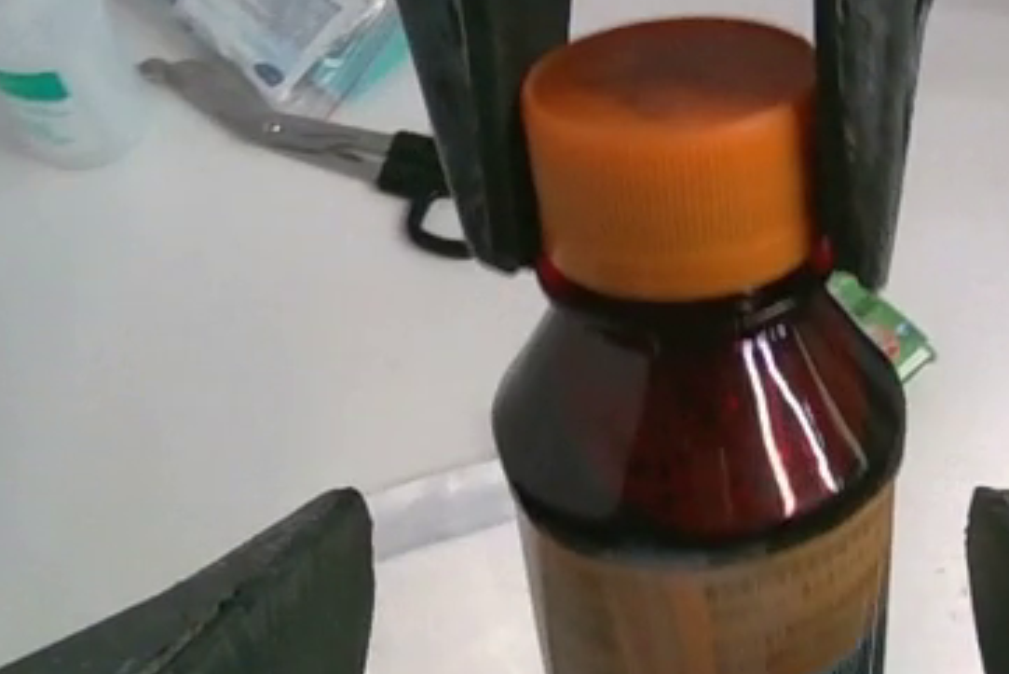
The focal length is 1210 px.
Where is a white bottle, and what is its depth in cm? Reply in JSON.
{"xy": [29, 26], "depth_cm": 36.5}
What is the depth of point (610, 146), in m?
0.102
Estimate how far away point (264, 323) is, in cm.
40.8
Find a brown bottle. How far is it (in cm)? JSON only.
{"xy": [697, 404], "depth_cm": 11.4}
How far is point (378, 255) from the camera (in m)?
0.422
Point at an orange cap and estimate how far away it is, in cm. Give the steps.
Location: (663, 104)
Opposite edges: (532, 159), (806, 159)
Apparent span = 806 − 532 = 274 px
Real span ≈ 2.4 cm
Depth = focal length × real span ÷ apparent span = 1210 × 2.4 ÷ 274 = 10.6 cm
